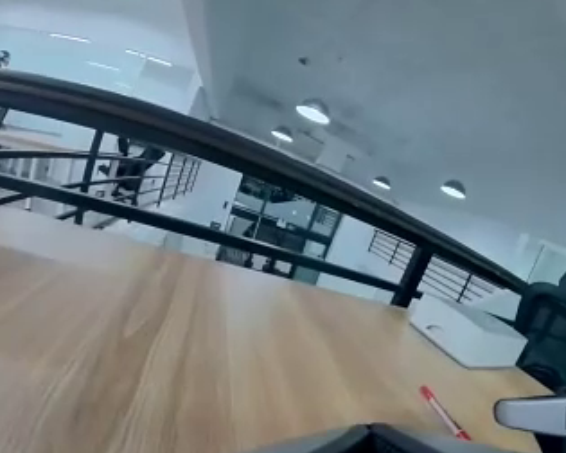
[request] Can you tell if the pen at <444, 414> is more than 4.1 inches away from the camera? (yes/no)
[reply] Yes
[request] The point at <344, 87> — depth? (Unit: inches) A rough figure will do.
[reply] From the viewpoint of this photo, the point at <344, 87> is 210 inches away.
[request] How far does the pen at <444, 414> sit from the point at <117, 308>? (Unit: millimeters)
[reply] Taking depth into account, the point at <117, 308> and the pen at <444, 414> are 410 millimeters apart.
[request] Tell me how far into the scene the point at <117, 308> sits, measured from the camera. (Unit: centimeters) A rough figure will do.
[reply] The distance between the lens and the point at <117, 308> is 30 centimeters.
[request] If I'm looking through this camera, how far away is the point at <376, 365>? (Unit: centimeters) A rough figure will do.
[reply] The distance between the lens and the point at <376, 365> is 33 centimeters.
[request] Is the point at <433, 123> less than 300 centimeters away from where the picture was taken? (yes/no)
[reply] No
